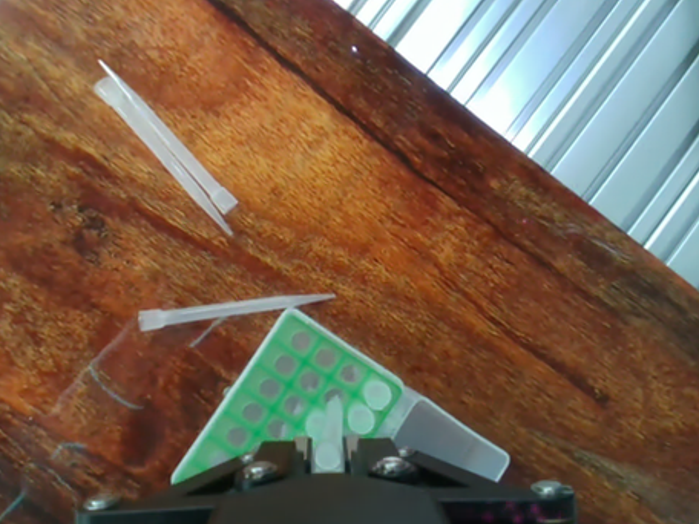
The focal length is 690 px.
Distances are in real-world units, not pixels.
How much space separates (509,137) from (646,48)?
0.136m

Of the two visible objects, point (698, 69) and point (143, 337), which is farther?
point (698, 69)

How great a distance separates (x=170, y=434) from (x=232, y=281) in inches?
4.99

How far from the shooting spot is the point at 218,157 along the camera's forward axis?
0.539 meters

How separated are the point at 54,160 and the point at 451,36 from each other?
0.326 meters

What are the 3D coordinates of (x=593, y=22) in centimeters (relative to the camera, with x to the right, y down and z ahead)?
(19.9, -19.5, 56.8)

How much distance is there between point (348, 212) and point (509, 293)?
14.5 cm

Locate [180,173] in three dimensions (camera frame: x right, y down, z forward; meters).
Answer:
(-0.132, -0.068, 0.536)

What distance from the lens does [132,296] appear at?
1.745ft

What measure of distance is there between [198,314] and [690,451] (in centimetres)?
41.1

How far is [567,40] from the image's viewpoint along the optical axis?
22.29 inches

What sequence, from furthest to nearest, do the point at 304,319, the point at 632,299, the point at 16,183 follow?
the point at 632,299 > the point at 16,183 > the point at 304,319

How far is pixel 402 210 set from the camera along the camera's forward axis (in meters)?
0.551

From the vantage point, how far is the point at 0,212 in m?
0.524

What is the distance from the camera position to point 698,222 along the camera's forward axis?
0.574m

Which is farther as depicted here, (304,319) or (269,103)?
(269,103)

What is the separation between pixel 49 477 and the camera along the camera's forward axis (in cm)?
52.5

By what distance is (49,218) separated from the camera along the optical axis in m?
0.527

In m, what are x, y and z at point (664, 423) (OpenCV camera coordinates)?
(0.255, 0.131, 0.568)

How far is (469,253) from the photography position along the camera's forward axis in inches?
21.87

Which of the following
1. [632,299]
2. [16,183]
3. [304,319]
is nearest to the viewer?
[304,319]

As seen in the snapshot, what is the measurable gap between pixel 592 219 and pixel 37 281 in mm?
439

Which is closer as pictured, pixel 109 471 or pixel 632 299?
pixel 109 471
